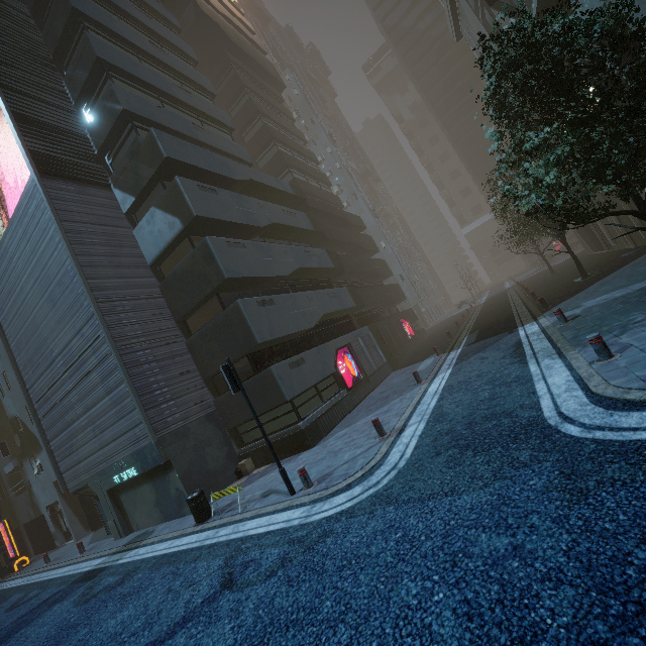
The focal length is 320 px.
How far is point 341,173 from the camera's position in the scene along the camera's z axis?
52281 mm

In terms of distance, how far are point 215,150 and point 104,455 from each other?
57.1 ft

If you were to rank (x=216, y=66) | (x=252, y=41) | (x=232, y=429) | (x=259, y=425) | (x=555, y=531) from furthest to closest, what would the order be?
1. (x=252, y=41)
2. (x=216, y=66)
3. (x=232, y=429)
4. (x=259, y=425)
5. (x=555, y=531)

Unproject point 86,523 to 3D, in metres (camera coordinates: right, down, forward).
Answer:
(-15.45, 13.08, 21.08)

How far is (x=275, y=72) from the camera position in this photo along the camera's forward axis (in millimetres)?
36938

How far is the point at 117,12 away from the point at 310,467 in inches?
1046

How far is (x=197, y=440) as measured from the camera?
13180 millimetres

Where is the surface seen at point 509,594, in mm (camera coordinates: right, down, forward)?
(1734, 2524, 3008)

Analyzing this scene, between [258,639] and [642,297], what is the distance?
40.6 feet

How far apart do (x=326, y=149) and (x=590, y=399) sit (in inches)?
2205

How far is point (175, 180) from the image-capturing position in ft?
45.0

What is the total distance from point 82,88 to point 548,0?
856 inches

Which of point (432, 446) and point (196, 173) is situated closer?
point (432, 446)

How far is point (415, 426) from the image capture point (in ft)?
29.0

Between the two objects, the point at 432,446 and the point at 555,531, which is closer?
the point at 555,531

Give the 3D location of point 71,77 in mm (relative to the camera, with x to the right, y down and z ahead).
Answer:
(-12585, -12282, 16141)

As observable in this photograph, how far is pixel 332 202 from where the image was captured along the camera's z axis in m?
33.9

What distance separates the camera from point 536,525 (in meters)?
3.60

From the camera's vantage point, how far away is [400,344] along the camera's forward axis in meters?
26.3

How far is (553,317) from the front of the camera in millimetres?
12734

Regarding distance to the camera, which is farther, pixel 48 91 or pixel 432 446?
pixel 48 91

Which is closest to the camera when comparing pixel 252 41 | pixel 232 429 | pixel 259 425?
pixel 259 425

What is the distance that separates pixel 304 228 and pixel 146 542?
1784cm
